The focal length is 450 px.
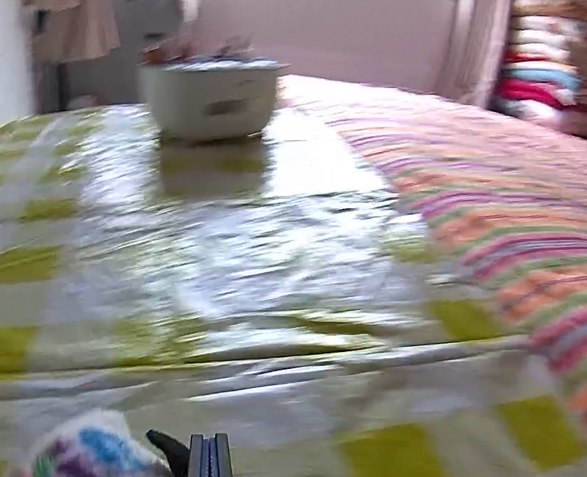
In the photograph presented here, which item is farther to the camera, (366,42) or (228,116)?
(366,42)

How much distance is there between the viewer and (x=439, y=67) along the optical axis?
8.834 ft

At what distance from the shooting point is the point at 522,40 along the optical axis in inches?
90.04

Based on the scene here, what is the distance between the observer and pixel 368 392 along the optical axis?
0.240 m

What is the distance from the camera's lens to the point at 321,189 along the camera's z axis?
51.1 centimetres

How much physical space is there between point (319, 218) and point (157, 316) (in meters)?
0.210

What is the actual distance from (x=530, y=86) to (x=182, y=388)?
106.58 inches

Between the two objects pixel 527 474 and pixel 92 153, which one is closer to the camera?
pixel 527 474

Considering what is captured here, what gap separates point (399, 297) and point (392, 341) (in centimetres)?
5.6

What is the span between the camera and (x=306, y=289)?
1.067 ft

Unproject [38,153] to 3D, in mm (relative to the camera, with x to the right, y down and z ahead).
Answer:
(-351, -136, 562)

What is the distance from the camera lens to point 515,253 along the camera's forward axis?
1.463 ft

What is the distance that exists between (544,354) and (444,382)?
5.87 inches

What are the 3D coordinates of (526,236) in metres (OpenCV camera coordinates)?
(0.274, -0.015, 0.481)

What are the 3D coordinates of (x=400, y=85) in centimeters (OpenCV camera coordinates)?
(69.5, -98.0, 270.5)

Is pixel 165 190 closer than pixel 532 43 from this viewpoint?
Yes

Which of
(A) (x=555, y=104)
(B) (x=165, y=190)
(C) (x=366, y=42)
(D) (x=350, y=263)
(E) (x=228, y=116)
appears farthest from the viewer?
(C) (x=366, y=42)

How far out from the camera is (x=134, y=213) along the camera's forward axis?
1.330ft

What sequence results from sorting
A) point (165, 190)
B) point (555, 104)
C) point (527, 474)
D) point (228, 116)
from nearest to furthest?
point (527, 474), point (165, 190), point (228, 116), point (555, 104)

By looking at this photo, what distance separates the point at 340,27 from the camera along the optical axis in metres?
2.466

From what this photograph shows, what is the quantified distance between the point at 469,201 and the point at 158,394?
47.5 centimetres

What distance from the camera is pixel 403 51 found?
2610mm

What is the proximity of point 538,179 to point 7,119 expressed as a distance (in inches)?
51.73
